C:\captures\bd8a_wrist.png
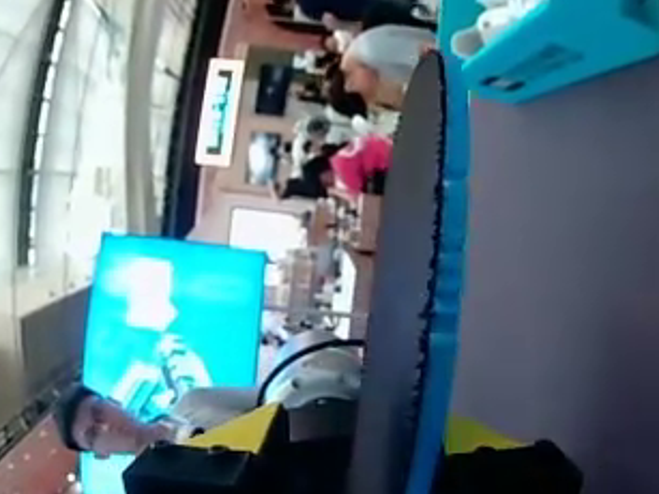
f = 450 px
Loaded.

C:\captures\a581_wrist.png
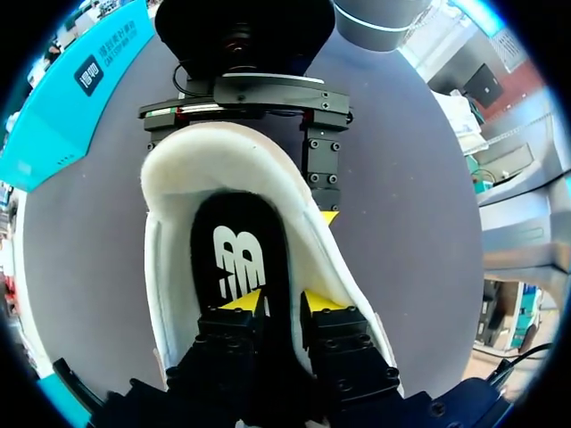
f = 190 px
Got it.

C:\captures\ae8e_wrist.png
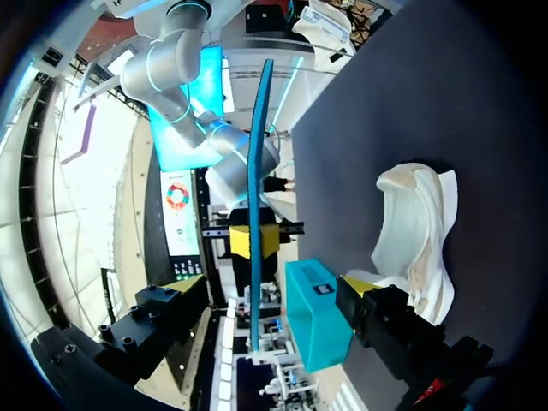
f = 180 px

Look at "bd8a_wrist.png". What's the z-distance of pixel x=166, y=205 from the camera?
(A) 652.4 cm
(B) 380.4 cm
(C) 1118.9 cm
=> A
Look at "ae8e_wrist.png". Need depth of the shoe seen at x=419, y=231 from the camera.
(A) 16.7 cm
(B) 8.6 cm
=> A
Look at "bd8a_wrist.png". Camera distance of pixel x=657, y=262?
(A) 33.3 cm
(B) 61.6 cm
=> A
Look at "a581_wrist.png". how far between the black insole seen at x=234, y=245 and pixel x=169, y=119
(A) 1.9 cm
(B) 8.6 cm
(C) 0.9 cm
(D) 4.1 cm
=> B
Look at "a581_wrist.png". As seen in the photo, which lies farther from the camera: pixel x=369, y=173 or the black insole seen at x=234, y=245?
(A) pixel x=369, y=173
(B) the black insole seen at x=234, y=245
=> A
